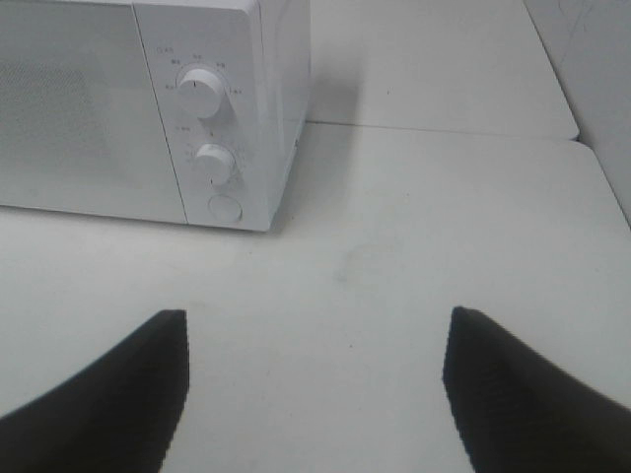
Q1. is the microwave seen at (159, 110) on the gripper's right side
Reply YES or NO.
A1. NO.

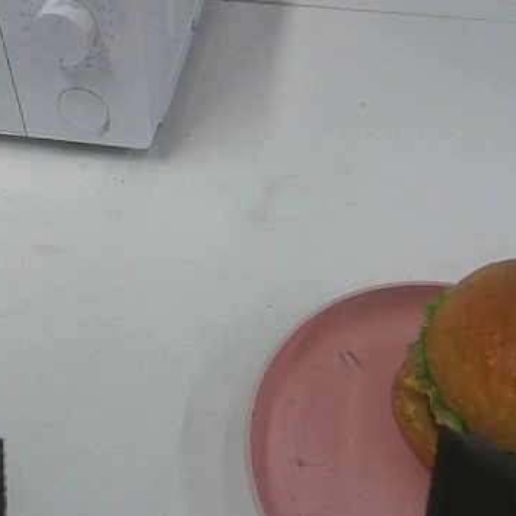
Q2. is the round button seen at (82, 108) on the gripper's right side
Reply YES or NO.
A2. NO.

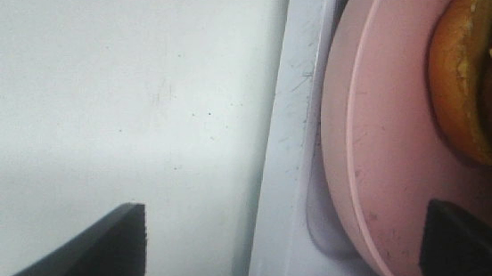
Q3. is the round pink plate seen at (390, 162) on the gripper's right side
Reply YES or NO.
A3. YES.

